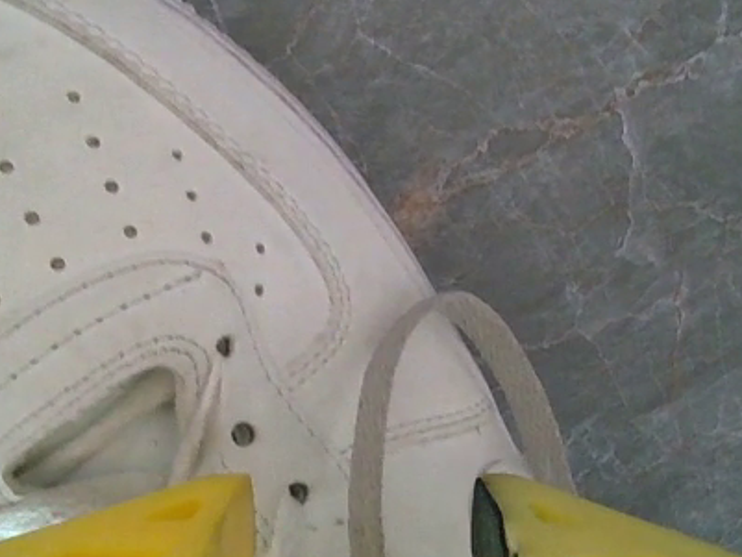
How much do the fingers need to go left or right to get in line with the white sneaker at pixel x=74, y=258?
4.2 centimetres to the left or so.
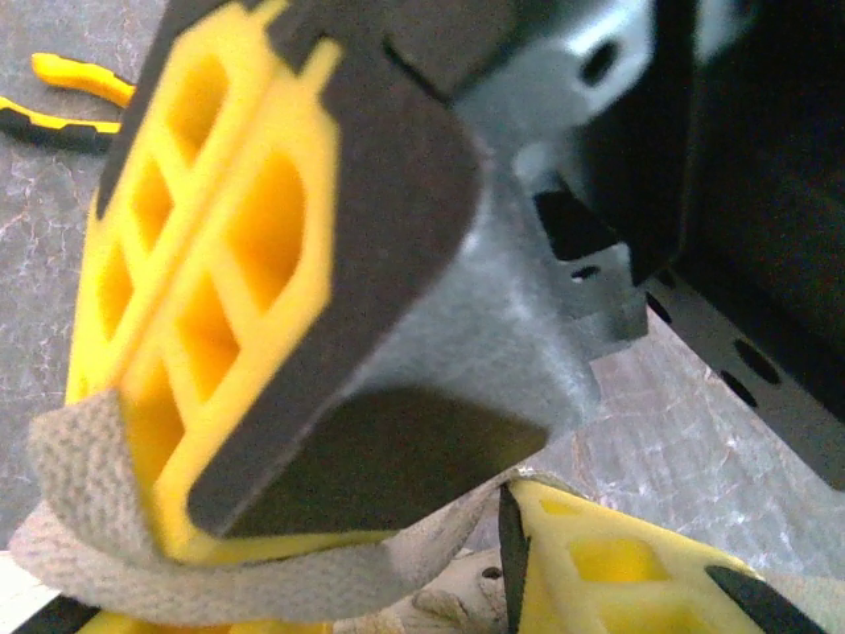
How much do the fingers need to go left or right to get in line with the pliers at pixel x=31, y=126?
18.5 centimetres to the left or so.
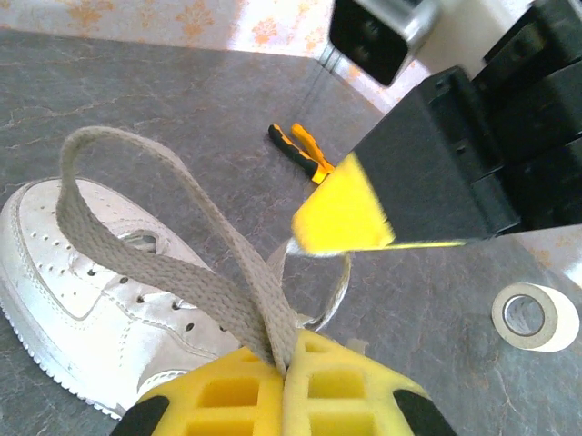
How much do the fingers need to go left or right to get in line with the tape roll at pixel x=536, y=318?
25.1 centimetres to the right or so.
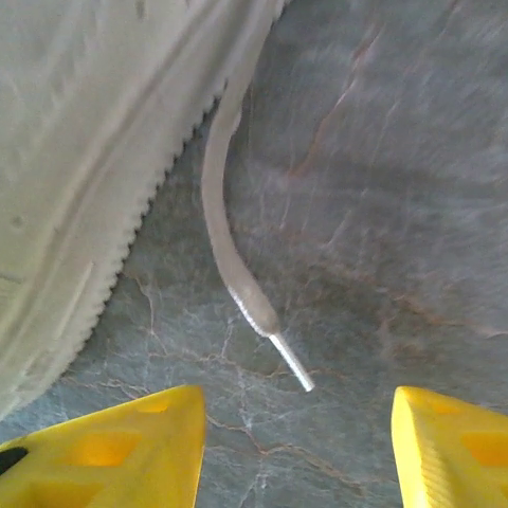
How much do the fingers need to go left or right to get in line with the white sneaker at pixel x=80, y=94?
4.0 centimetres to the left or so.
